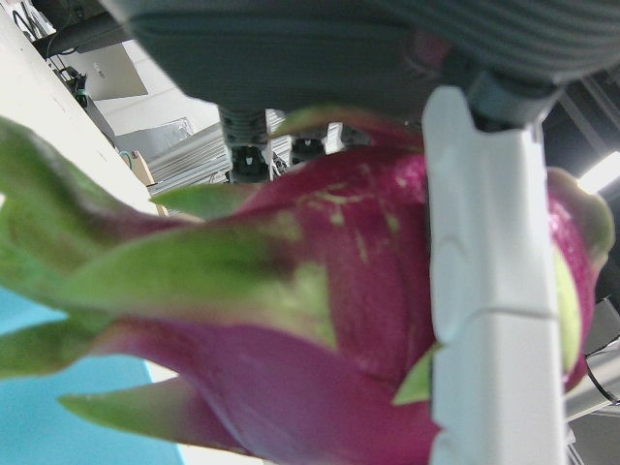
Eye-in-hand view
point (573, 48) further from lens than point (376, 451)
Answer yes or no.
no
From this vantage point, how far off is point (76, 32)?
Roughly 98.7 cm from the viewpoint.
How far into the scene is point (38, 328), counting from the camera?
The depth is 11.2 cm.
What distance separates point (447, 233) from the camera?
That's 7.4 cm.
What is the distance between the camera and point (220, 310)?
Depth: 8.8 cm.
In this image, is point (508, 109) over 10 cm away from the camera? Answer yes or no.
no
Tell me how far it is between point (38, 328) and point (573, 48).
About 12.6 cm apart.
